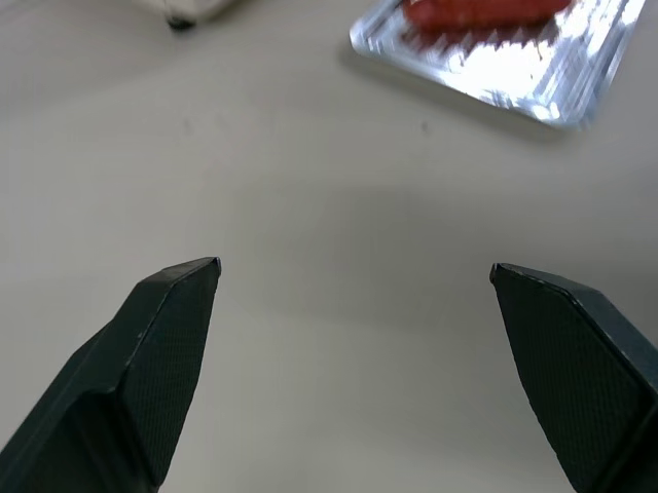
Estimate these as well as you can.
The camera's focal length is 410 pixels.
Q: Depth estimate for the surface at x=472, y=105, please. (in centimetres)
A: 22.1
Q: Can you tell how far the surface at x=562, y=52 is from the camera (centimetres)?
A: 23.2
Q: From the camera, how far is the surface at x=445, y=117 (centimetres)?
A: 21.9
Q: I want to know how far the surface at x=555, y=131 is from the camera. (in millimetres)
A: 206
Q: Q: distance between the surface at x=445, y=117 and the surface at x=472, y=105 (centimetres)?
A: 1.7
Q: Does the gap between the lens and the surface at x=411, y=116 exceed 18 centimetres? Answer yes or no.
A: Yes
